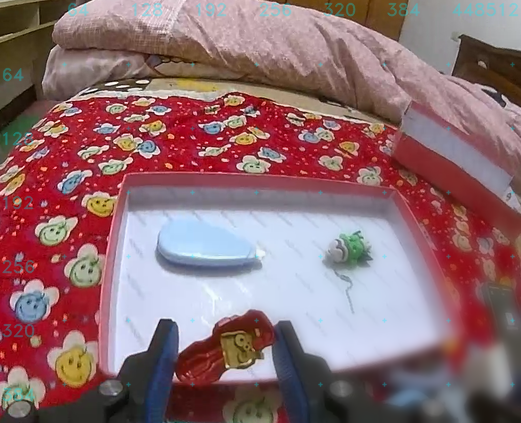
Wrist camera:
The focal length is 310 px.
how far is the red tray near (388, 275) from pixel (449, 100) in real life 70.6 centimeters
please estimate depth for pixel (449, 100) 71.5 centimeters
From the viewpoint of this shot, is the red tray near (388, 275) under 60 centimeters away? yes
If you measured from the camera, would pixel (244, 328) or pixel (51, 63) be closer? pixel (244, 328)
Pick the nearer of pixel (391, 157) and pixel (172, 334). pixel (172, 334)
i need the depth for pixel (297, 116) 53.5 centimeters
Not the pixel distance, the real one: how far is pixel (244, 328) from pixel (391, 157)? 47.3 centimeters
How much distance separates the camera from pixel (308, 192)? 30.6 centimeters
